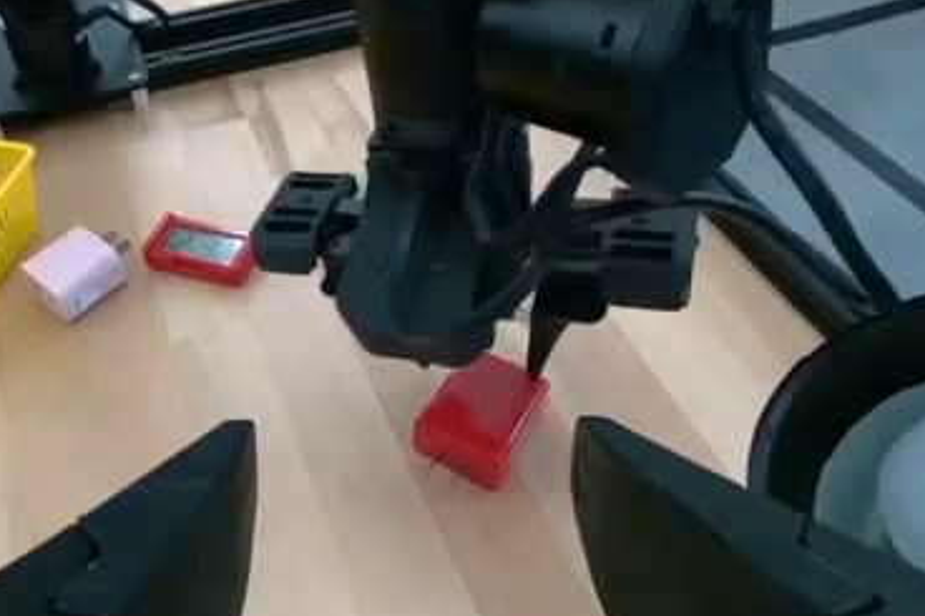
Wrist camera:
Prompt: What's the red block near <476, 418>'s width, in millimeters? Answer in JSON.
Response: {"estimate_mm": 42}

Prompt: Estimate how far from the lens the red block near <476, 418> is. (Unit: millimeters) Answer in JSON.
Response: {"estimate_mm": 383}

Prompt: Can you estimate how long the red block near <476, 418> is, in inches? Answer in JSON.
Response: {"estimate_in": 2.3}

